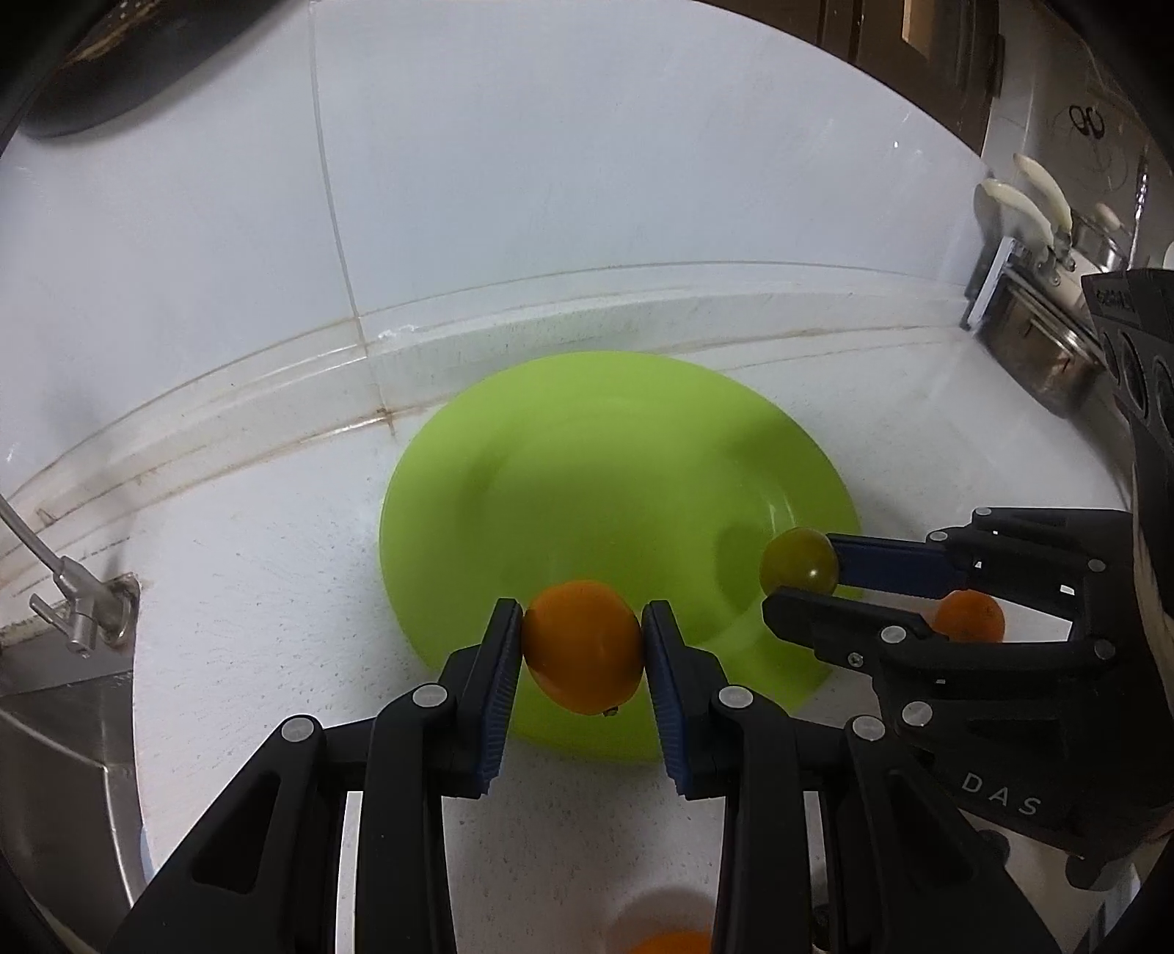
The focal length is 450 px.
[INFO] depth reading for the lime green plate near (650, 475): 21.7 cm.
[INFO] width (the orange fruit near (580, 634)): 3.0 cm.
[INFO] distance camera to the orange fruit near (580, 634): 10.6 cm.
